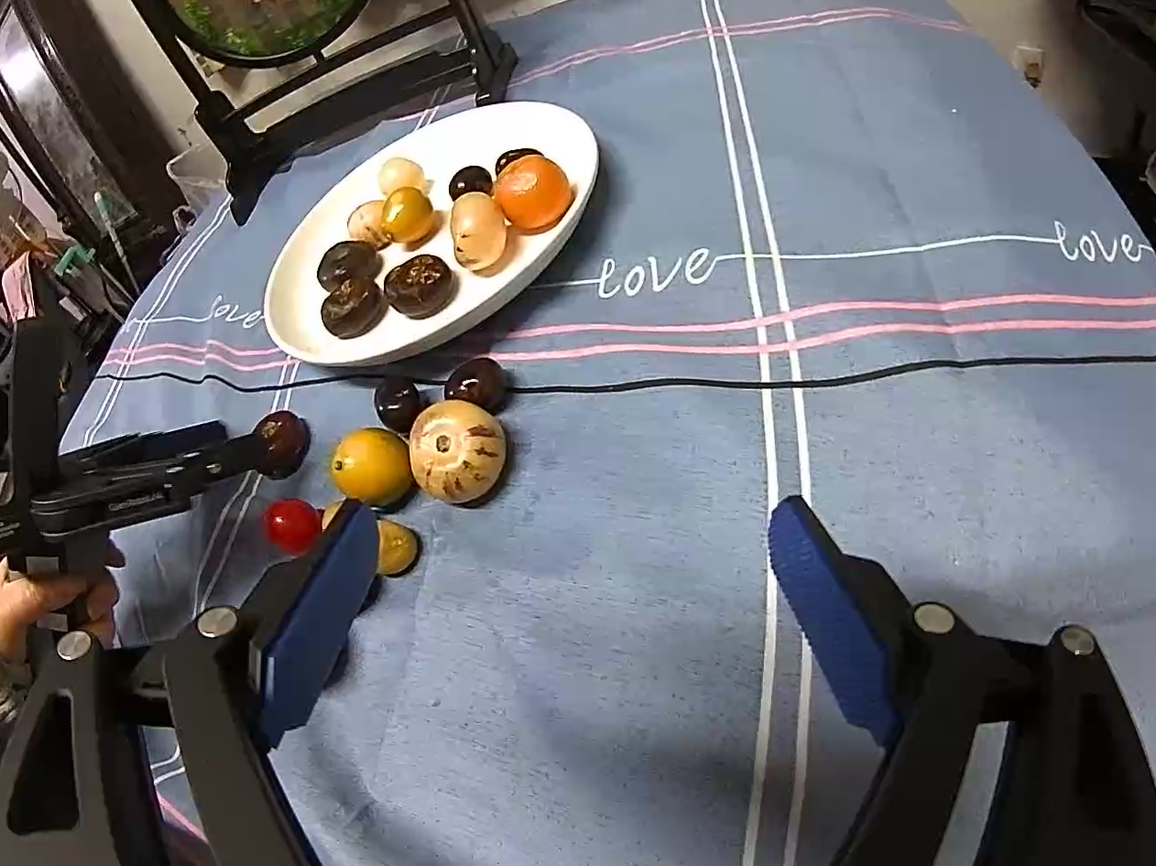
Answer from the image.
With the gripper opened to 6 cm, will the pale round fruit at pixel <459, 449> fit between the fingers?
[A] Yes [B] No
A
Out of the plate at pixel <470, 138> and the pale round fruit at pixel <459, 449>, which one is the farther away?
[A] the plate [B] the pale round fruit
A
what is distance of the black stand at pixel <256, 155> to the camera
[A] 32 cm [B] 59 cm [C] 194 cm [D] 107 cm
B
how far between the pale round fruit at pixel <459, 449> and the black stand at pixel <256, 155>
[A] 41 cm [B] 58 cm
B
